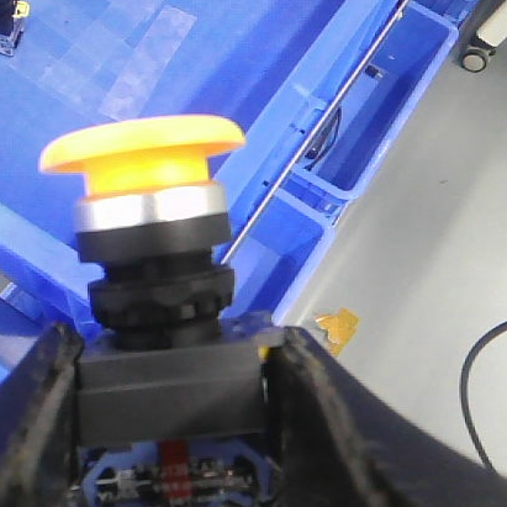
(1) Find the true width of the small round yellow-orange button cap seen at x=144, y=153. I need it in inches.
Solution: It's about 0.5 inches across.
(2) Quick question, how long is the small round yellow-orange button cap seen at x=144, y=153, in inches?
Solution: I'd say 1.5 inches.
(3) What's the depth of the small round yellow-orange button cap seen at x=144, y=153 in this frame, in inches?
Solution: I'd say 4.2 inches.
